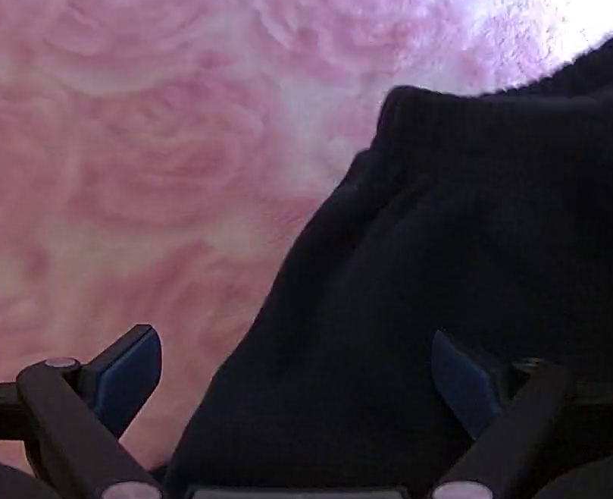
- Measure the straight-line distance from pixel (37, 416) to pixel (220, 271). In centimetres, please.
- 17.6 cm
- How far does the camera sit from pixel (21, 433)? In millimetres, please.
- 92 mm
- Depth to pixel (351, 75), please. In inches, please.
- 11.9 in
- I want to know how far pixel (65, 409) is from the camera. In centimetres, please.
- 8.7 cm
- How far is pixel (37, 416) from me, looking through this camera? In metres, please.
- 0.083 m
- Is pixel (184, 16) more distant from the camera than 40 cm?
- No
